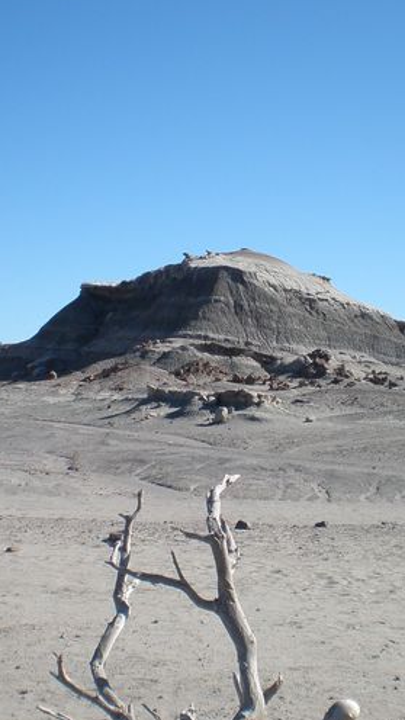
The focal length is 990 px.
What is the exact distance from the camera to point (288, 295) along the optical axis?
49356 mm

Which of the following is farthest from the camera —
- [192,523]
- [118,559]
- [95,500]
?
[95,500]

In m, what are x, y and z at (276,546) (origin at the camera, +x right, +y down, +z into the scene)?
(0.87, 2.20, 11.71)

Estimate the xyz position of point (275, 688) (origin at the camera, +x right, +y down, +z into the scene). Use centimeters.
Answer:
(32, 146, 443)

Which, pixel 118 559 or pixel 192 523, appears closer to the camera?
pixel 118 559

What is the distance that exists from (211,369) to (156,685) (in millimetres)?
32691

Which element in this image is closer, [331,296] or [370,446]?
[370,446]

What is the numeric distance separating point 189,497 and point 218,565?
42.0ft

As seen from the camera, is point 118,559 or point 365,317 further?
point 365,317

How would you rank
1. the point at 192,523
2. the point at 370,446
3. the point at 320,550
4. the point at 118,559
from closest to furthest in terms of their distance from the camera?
1. the point at 118,559
2. the point at 320,550
3. the point at 192,523
4. the point at 370,446

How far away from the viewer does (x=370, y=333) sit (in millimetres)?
47526

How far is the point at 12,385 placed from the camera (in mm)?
41303

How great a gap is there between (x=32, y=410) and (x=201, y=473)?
562 inches

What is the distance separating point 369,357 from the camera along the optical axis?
45.1 meters

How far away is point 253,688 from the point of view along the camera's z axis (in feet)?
14.1

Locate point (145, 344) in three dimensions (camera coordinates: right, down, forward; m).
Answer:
(-2.54, -0.68, 44.43)

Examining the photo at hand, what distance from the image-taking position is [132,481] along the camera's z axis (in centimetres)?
1928

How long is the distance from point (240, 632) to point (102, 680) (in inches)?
25.8

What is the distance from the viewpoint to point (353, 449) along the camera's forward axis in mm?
22966

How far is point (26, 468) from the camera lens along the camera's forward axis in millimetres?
20352

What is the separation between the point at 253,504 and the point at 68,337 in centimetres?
3641

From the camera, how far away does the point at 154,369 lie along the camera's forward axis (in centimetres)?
3916

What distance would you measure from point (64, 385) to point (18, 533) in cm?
2751
